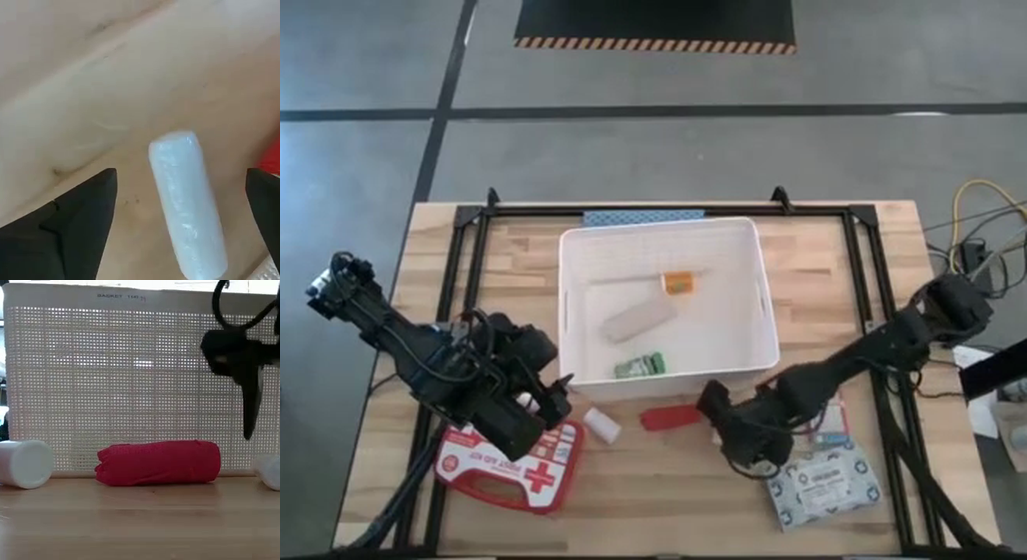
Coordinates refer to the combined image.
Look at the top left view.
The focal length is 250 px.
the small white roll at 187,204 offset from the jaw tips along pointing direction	0.4 inches
